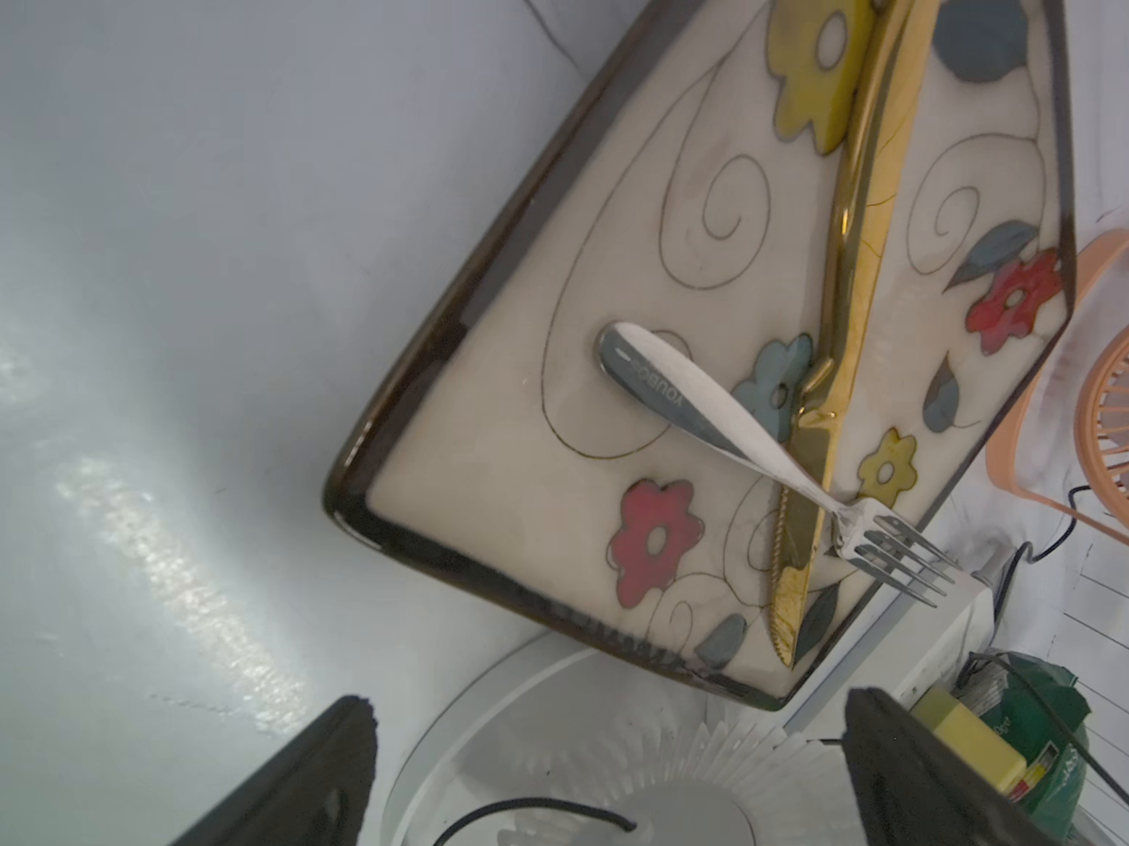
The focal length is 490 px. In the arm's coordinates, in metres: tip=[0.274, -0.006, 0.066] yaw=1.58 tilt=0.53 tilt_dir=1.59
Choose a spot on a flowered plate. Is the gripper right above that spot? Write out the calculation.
Flowered plate: at (507, 477)
Spot straight below the gripper: (507, 587)
Gap right in the picture ≈ 0.003 m
Gap up in the picture ≈ 0.028 m
Picture right, in the arm's axes = (cos(yaw), sin(yaw)) = (cos(1.58), sin(1.58)) = (-0.009, 1.000)
Picture up, in the arm's axes = (-sin(yaw), cos(yaw)) = (-1.000, -0.009)
Move = gap right × picture right + gap up × picture up = 0.003 × (-0.009, 1.000) + 0.028 × (-1.000, -0.009) = (-0.028, 0.003) m
Target = tip + move = (0.274, -0.006) + (-0.028, 0.003) = (0.246, -0.003) m
Distance to move = √((-0.028)² + 0.003²) = 0.028 m
Lined up (within 0.02 m)? 0.028 ≥ 0.02, so no
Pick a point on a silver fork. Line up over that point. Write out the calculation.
Silver fork: at (874, 537)
Spot straight below the gripper: (507, 587)
Gap right in the picture ≈ 0.153 m
Gap up in the picture ≈ -0.037 m (measured in the arm's xy plane; from this camera angle, the point appears above the landing spot)
Picture right, in the arm's axes = (cos(yaw), sin(yaw)) = (cos(1.58), sin(1.58)) = (-0.009, 1.000)
Picture up, in the arm's axes = (-sin(yaw), cos(yaw)) = (-1.000, -0.009)
Move = gap right × picture right + gap up × picture up = 0.153 × (-0.009, 1.000) + (-0.037) × (-1.000, -0.009) = (0.036, 0.153) m
Target = tip + move = (0.274, -0.006) + (0.036, 0.153) = (0.310, 0.147) m
Distance to move = √(0.036² + 0.153²) = 0.157 m
Lined up before the move (within 0.02 m)? 0.157 ≥ 0.02, so no
